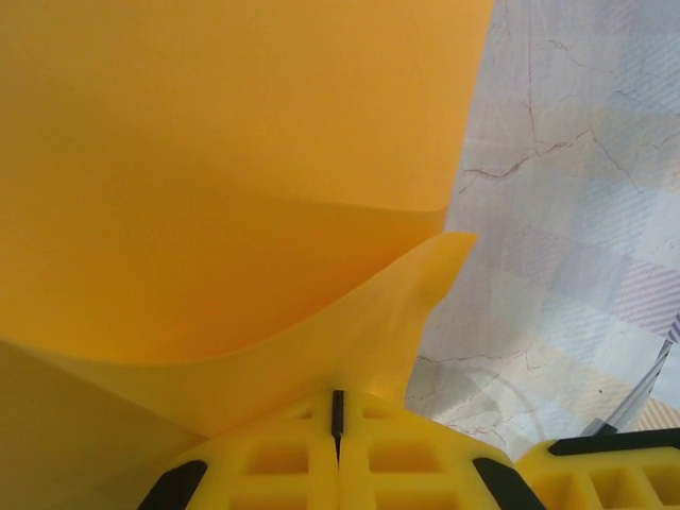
### Based on this photo, what's the distance between pixel (x=258, y=145) and the paper located at (x=234, y=159) (cm)?
0.4 centimeters

### More than 13 centimeters between the camera and pixel (x=334, y=429)? Reply YES or NO.
NO

### Pixel (x=257, y=357) nearer to the lens than pixel (x=402, y=322)? Reply YES or NO.
YES

### How far does the camera sit from the paper located at (x=234, y=159) (cm)?
5.9 centimeters

### depth of pixel (x=504, y=227)
(in cm)
11.9 centimeters

### Is pixel (x=577, y=358) less than 10 centimeters away from where the picture was taken? Reply YES or NO.
NO

### Need depth of pixel (x=258, y=145) from the camera. (in cm)
6.0 centimeters

### Let me check the distance from pixel (x=494, y=366) to pixel (x=577, y=358). (in cm)
11.0 centimeters

